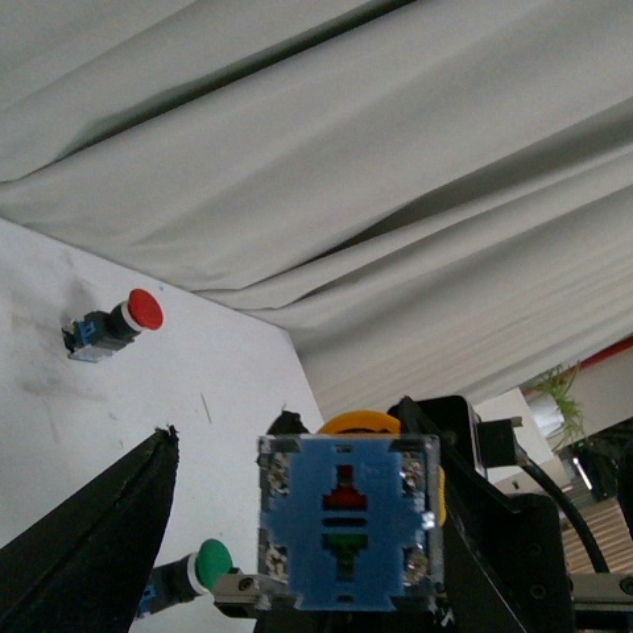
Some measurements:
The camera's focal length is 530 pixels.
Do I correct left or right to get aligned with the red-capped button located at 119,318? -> For the red-capped button located at 119,318, it's left.
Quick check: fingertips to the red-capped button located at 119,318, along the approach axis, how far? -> The red-capped button located at 119,318: 29.7 centimeters.
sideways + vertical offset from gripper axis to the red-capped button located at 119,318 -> It's 19.3 centimeters to the left and 14.1 centimeters down in the gripper's frame.
